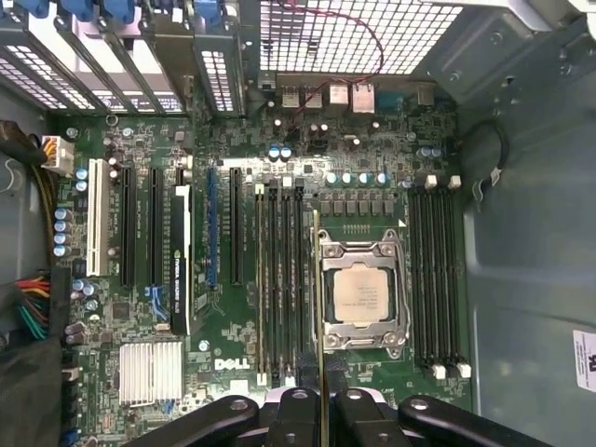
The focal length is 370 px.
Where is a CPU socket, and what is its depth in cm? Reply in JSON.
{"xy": [365, 312], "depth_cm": 28.6}
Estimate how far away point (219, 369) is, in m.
0.280
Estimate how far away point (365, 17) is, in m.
0.202
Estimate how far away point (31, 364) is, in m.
0.216
